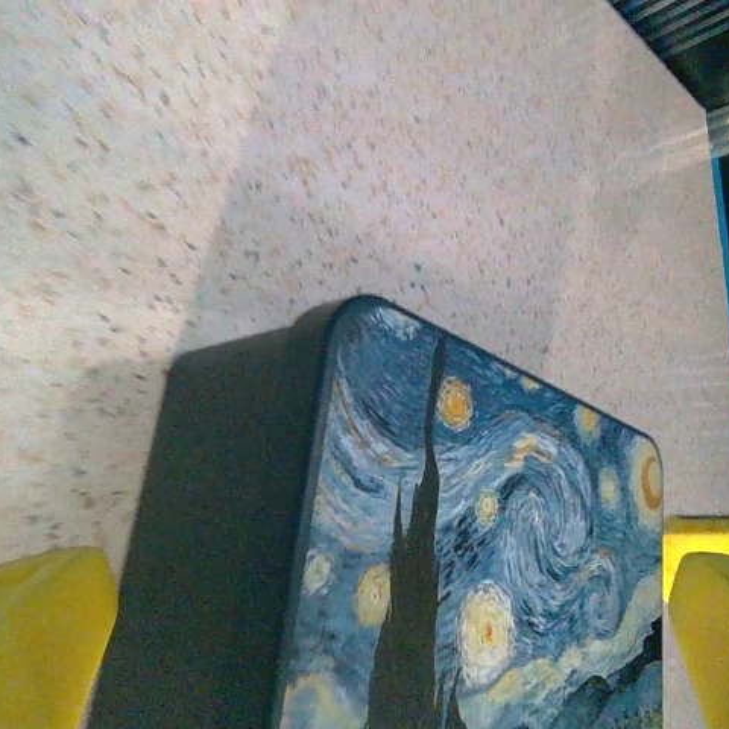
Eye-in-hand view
Which is closer to the hand's fingertips, the Starry Night tin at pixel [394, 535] or the starry-night painting?
the Starry Night tin
